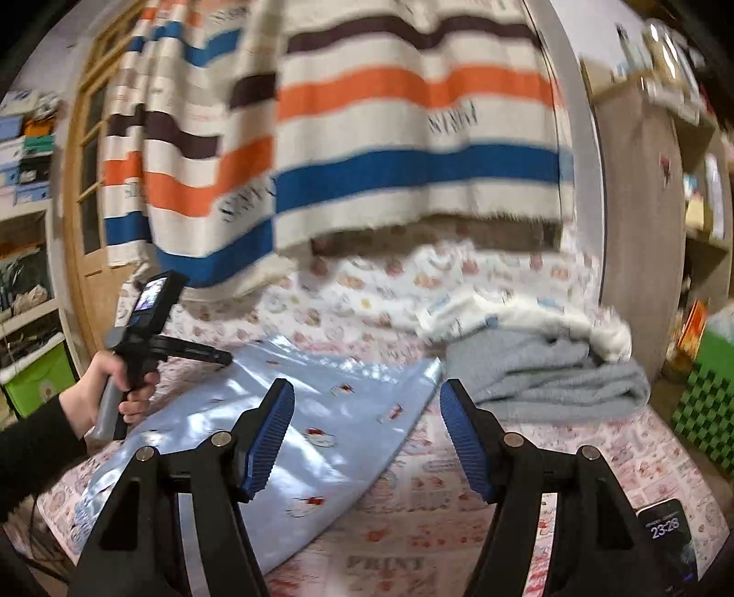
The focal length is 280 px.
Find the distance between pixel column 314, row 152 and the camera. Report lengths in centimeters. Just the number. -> 35.5
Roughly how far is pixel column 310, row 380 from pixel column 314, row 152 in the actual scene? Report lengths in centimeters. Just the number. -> 31.7
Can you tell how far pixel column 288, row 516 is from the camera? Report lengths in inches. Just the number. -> 6.8
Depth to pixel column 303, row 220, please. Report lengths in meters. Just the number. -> 0.375
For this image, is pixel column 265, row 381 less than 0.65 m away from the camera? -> yes
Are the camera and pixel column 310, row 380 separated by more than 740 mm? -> no
